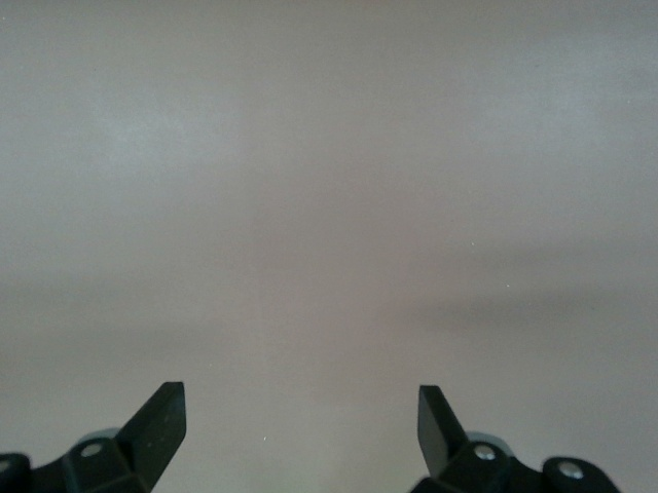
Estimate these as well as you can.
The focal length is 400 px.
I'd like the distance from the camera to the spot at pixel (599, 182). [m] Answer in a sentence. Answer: The range from the camera to the spot at pixel (599, 182) is 0.529 meters.
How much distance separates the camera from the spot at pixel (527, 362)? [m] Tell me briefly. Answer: The depth of the spot at pixel (527, 362) is 0.574 meters.
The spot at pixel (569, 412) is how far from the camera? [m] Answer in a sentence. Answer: The distance between the lens and the spot at pixel (569, 412) is 0.585 meters.
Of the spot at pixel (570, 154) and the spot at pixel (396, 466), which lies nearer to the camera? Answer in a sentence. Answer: Of the spot at pixel (396, 466) and the spot at pixel (570, 154), the one nearer the lens is the spot at pixel (570, 154).
